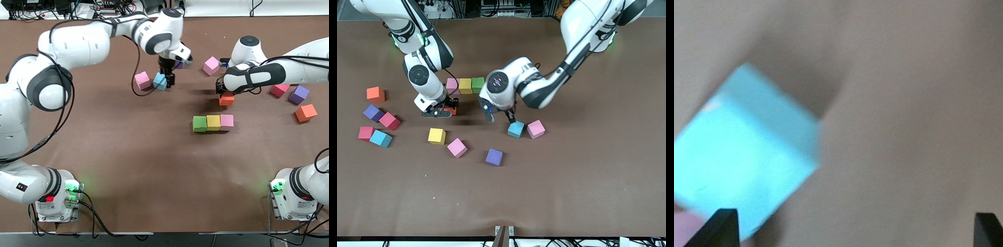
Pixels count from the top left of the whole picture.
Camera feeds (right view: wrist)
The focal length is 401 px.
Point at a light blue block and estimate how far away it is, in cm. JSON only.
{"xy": [735, 150], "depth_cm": 19.6}
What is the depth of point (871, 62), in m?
0.254
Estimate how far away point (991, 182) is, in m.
0.290
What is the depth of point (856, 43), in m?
0.249
